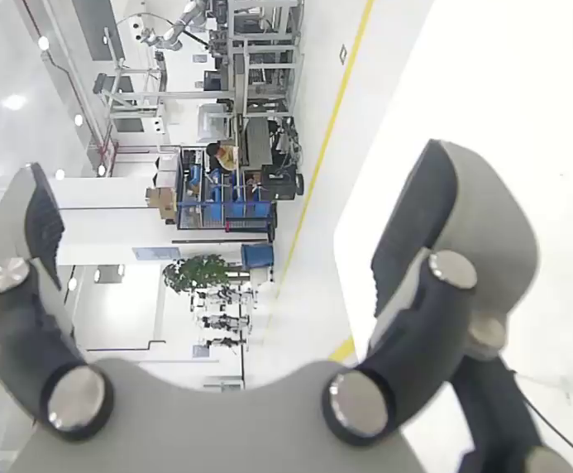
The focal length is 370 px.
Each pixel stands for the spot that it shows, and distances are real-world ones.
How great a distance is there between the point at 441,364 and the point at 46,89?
6.931 meters

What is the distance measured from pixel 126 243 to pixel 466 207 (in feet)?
20.091

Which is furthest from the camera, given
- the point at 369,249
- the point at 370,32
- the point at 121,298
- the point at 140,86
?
the point at 121,298

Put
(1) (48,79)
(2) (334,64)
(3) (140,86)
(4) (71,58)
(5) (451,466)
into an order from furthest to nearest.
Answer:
(4) (71,58) → (1) (48,79) → (3) (140,86) → (2) (334,64) → (5) (451,466)

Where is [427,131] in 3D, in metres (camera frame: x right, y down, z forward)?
(0.174, -0.137, 0.482)

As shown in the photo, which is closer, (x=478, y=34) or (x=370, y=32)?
(x=478, y=34)

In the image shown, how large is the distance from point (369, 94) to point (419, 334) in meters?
2.447

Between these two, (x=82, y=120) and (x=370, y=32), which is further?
(x=82, y=120)

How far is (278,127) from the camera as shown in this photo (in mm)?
4651

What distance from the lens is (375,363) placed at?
0.076 m

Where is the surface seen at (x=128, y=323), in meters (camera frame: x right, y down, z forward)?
(-3.080, 1.618, 7.312)

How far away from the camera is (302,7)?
3.602 meters

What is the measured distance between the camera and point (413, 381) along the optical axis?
7.5 cm

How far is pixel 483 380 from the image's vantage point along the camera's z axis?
3.54 inches

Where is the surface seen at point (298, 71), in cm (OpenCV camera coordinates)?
(14.2, -191.2, 404.4)

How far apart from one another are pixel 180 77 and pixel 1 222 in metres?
5.297

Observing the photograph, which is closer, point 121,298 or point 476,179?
point 476,179

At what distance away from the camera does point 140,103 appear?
4616mm

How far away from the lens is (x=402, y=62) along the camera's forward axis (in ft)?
6.099

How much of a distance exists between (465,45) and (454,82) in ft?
0.133

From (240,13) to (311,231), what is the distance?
2.576 meters

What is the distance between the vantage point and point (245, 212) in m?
5.746

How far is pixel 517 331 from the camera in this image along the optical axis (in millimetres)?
394
